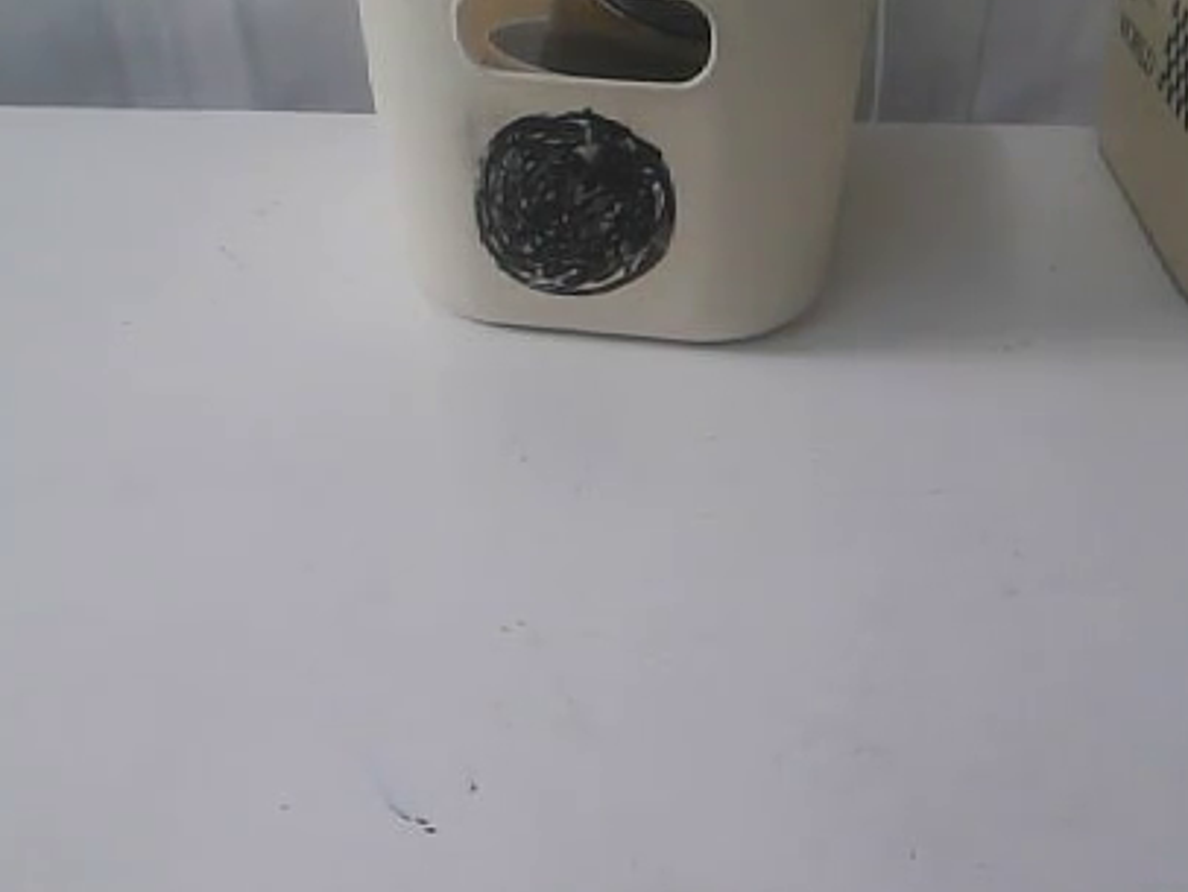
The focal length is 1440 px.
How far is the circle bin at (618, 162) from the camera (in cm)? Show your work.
Real span ≈ 14.7 cm
Edges: (396, 168), (841, 168)
Apparent span = 841 - 396 = 445 px
Distance = focal length × real span / apparent span = 1440 × 14.7 / 445 = 47.6 cm
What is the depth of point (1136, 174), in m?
0.59
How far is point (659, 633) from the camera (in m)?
0.38
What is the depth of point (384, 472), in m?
0.44
